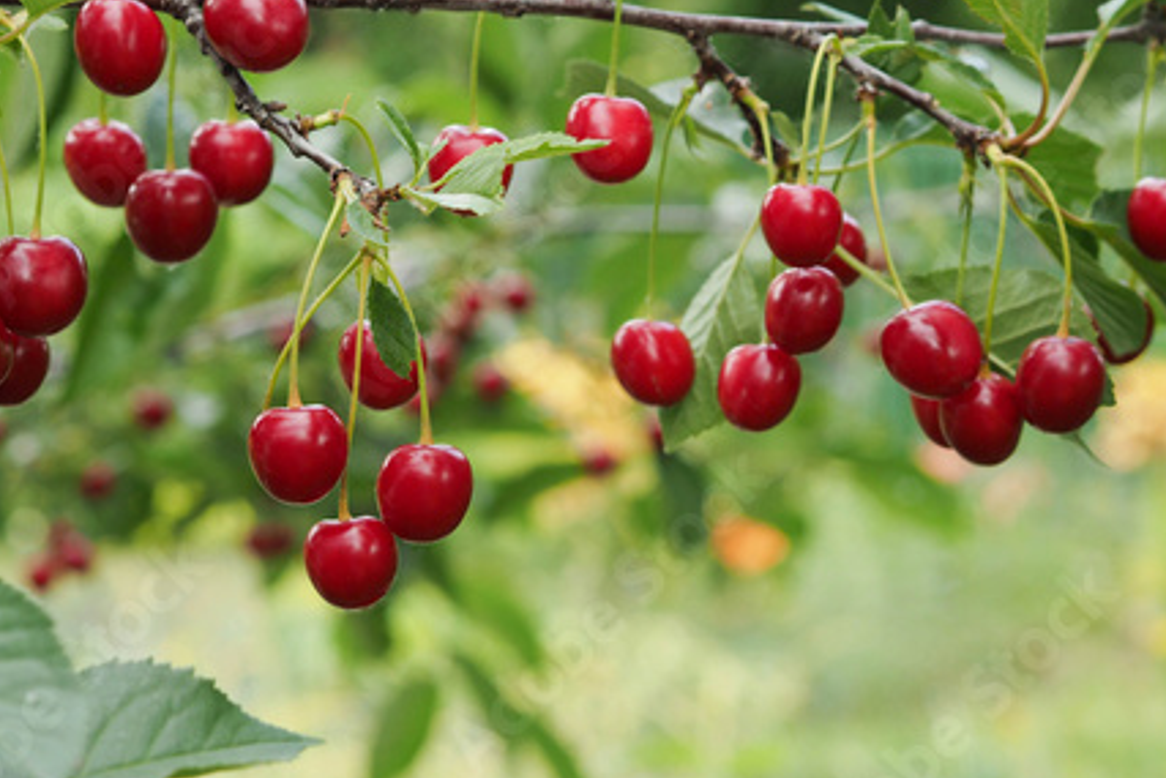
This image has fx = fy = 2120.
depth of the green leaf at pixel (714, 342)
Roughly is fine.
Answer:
It's 45 centimetres away.
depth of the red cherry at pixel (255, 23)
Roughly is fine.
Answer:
It's 37 centimetres away.
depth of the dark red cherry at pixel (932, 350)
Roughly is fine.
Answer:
It's 40 centimetres away.
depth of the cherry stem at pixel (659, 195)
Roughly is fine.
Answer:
It's 43 centimetres away.
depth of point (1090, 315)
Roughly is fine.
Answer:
It's 44 centimetres away.
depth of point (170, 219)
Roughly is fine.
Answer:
It's 40 centimetres away.
